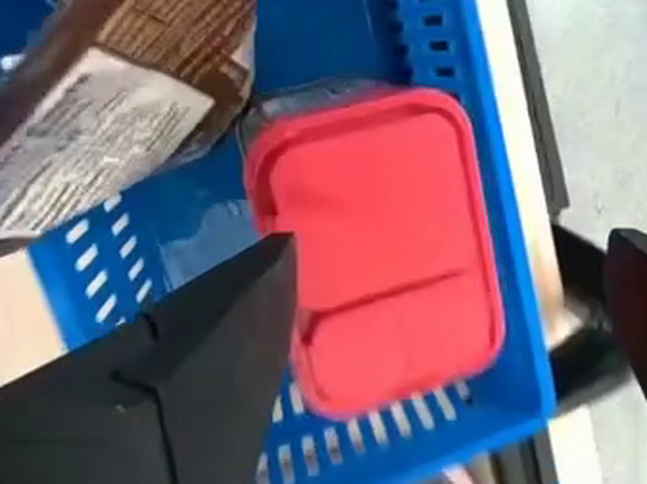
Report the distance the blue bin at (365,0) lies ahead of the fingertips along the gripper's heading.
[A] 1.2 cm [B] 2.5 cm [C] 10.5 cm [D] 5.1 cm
C

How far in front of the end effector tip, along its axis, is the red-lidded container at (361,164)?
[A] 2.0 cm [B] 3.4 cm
A

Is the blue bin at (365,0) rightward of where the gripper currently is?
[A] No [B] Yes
A

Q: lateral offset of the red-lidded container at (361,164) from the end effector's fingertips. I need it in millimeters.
20 mm left

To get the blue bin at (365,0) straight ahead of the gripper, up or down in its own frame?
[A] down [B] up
B

